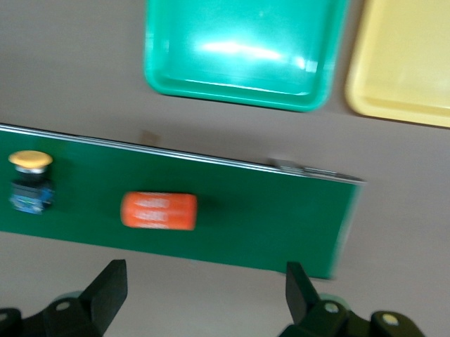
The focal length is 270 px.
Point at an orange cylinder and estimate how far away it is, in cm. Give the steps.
Location: (145, 210)
Opposite edges: (157, 228), (159, 193)
Size in pixels = √((159 - 157)² + (228 - 193)²) = 35 px
Real size ≈ 4.0 cm
Distance = focal length × real size / size in pixels = 270 × 4.0 / 35 = 30.9 cm
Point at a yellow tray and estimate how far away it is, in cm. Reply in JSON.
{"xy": [399, 75], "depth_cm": 38.2}
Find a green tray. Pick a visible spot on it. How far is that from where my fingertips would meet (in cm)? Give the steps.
Where the fingertips would meet: pixel (208, 268), depth ≈ 16.4 cm
Green tray: pixel (264, 53), depth ≈ 37.7 cm
Ahead = object depth - fingertip depth = 37.7 - 16.4 = 21.3 cm
Right of the fingertips ≈ 6.4 cm
Down from the fingertips ≈ -22.2 cm
Total distance = √(ahead² + right² + down²) = √(21.3² + 6.4² + (-22.2)²) = 31.4 cm
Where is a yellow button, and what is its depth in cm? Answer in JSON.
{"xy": [29, 159], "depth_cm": 33.6}
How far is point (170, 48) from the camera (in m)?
0.378
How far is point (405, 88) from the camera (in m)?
0.387
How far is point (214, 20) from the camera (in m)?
0.367
